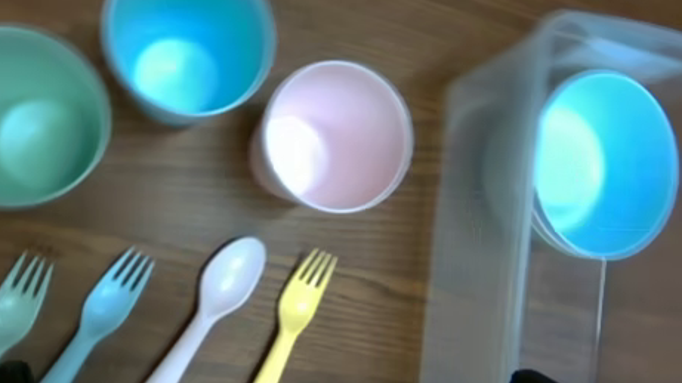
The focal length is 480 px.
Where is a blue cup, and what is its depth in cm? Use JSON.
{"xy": [607, 148], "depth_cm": 35.7}
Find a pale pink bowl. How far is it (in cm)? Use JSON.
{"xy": [332, 142], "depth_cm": 31.1}
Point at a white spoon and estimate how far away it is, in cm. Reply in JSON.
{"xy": [235, 266], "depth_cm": 30.0}
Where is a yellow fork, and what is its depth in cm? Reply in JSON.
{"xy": [308, 281], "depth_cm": 31.9}
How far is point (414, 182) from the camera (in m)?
0.344
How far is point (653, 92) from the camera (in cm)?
32.8
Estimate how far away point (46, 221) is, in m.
0.280
